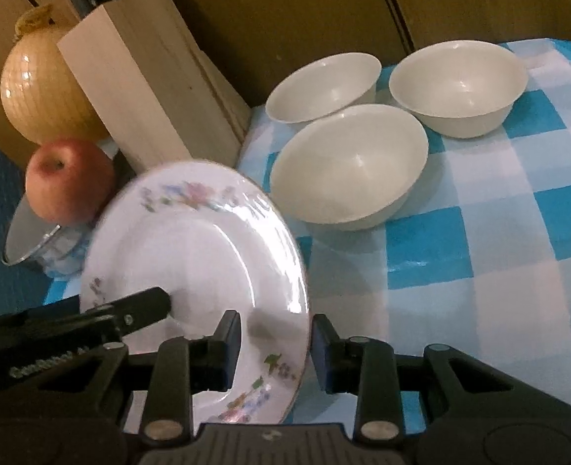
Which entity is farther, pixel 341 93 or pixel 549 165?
pixel 341 93

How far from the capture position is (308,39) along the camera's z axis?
368 millimetres

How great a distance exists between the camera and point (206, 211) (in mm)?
190

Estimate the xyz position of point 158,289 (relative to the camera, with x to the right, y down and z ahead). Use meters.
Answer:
(-0.067, 0.030, 0.185)

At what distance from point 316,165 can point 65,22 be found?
1.169ft

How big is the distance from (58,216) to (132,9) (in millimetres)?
194

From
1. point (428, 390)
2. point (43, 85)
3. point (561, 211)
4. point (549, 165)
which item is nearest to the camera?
point (428, 390)

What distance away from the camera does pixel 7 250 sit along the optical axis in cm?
38.8

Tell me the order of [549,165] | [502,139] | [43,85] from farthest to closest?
[43,85] > [502,139] > [549,165]

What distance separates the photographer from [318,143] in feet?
0.937

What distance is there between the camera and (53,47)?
0.277 m

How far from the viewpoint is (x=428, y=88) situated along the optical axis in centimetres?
29.2

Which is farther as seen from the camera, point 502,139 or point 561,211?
point 502,139

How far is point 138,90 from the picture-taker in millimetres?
278

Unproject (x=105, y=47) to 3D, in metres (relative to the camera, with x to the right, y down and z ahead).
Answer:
(-0.148, -0.156, 0.252)

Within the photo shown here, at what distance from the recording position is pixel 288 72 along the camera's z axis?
40.6cm

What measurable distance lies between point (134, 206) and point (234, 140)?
199 mm

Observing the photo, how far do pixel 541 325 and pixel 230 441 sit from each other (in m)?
0.190

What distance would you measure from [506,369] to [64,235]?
394 millimetres

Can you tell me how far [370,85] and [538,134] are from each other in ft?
0.476

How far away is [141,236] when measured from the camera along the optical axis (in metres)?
0.214

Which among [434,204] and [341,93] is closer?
[434,204]

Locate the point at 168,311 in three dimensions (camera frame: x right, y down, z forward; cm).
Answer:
(-6.1, 4.1, 18.1)
